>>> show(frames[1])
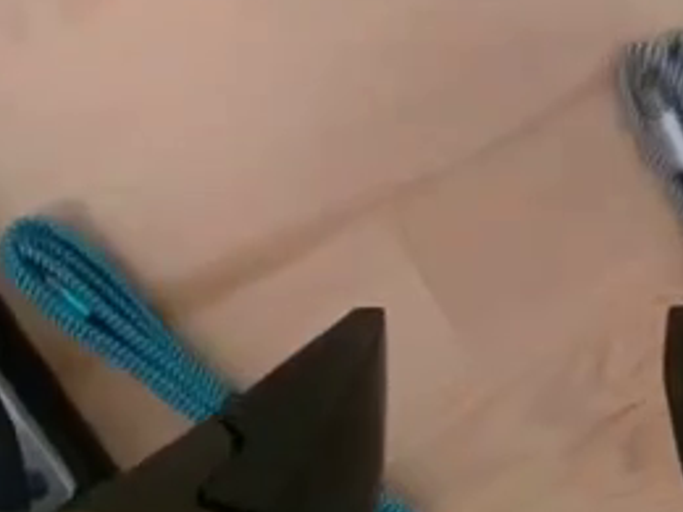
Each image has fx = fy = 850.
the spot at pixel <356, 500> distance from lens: 90 millimetres.
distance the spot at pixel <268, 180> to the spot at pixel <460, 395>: 93 millimetres.
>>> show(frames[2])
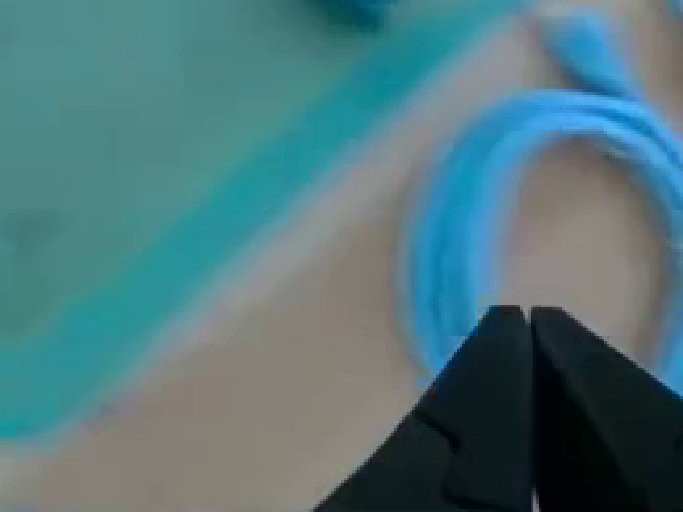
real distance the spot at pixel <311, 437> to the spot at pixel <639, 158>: 154 millimetres.
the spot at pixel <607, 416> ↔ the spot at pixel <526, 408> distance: 7 millimetres.
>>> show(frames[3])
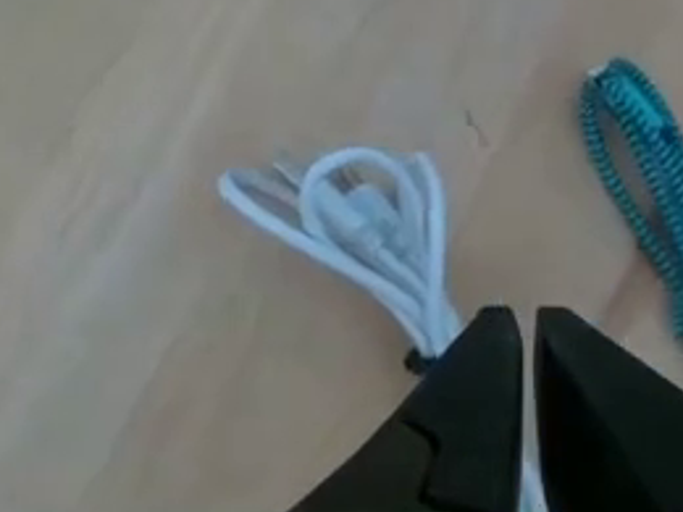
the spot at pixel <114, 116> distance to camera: 210 millimetres.
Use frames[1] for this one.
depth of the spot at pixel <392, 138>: 259 millimetres.
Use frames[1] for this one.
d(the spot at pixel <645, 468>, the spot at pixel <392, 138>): 138 millimetres.
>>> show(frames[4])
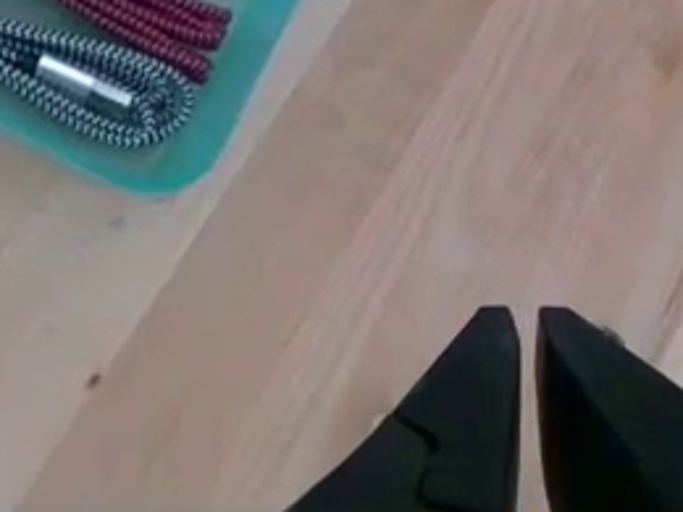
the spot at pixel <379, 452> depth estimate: 69 millimetres.
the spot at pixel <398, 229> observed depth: 322 millimetres.
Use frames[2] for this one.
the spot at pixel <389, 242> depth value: 274 millimetres.
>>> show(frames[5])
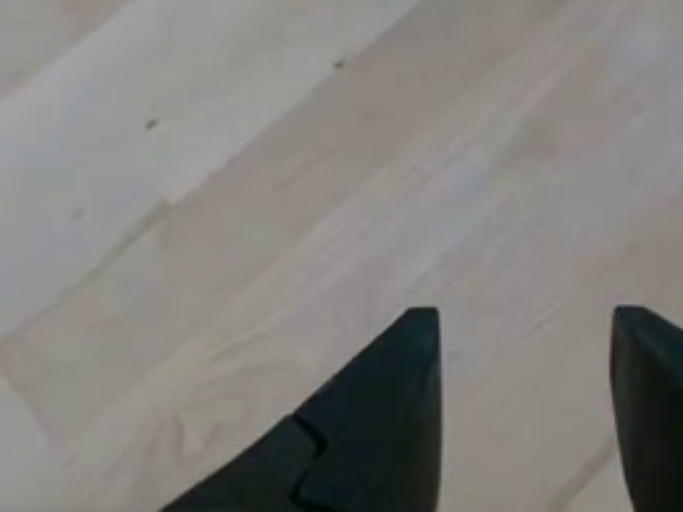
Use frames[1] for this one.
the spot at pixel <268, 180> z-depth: 268 millimetres.
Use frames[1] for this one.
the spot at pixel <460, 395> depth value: 280 millimetres.
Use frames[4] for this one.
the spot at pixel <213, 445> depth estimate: 294 millimetres.
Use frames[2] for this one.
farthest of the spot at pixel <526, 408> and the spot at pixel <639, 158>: The spot at pixel <639, 158>.
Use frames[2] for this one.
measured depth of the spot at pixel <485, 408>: 76 millimetres.
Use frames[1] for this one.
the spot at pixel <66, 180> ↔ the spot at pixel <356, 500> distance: 210 millimetres.
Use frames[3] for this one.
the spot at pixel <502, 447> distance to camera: 69 millimetres.
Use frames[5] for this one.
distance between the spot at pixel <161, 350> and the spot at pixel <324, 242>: 77 millimetres.
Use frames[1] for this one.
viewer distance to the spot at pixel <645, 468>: 279 millimetres.
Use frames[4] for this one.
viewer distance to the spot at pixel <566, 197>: 351 millimetres.
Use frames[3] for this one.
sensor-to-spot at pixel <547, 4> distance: 227 millimetres.
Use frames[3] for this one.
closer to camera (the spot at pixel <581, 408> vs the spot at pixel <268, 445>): The spot at pixel <581, 408>.
